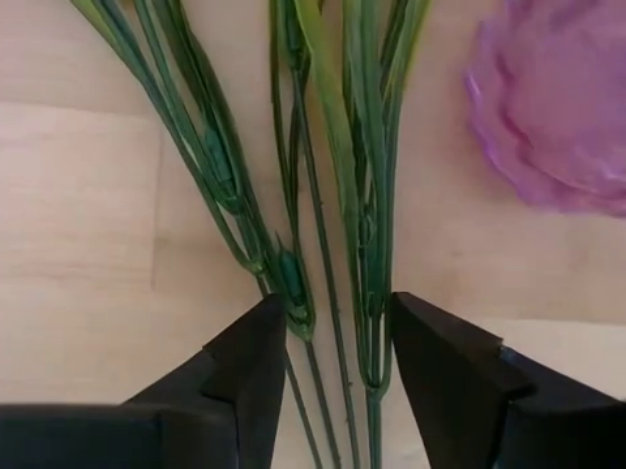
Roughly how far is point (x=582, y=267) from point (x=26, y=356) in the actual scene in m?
0.165 metres
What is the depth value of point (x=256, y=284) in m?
0.119 metres
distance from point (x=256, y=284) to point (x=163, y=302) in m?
0.026 metres
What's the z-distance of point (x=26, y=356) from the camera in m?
0.115 metres
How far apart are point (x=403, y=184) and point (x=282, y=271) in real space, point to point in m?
0.042 metres
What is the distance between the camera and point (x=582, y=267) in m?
0.131 metres
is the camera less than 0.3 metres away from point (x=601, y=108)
Yes
